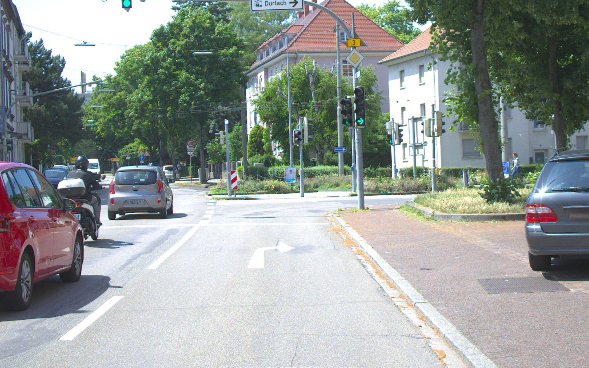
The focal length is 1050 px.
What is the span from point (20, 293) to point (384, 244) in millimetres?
8834

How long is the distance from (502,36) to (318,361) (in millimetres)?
18660

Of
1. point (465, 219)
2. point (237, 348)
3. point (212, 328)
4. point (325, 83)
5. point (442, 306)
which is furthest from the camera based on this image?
point (325, 83)

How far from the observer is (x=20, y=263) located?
34.9 feet

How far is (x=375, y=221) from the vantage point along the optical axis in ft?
81.1

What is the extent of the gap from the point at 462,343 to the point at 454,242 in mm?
9171

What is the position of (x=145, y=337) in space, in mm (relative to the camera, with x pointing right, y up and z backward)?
(-1319, -1408, -9464)

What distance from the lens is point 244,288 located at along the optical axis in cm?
1290

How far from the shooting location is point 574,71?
102 ft

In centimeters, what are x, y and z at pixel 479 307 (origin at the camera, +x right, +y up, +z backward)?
(192, -129, -1080)

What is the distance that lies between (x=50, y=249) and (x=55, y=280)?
50 cm

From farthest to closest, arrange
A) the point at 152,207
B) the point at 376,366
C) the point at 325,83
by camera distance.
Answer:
the point at 325,83, the point at 152,207, the point at 376,366

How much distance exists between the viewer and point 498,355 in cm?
802

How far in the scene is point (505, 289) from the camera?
11912 mm

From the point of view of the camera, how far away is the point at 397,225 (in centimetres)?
2291

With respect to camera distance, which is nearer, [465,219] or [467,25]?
[465,219]

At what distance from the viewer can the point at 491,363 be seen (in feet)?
25.6

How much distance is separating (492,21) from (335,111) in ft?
166

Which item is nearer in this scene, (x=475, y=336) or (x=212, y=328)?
(x=475, y=336)

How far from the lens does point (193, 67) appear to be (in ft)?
255

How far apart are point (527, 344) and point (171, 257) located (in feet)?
31.5

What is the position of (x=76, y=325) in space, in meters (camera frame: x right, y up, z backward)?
(-2.07, -1.39, -10.07)

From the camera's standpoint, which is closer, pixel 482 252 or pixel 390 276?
pixel 390 276
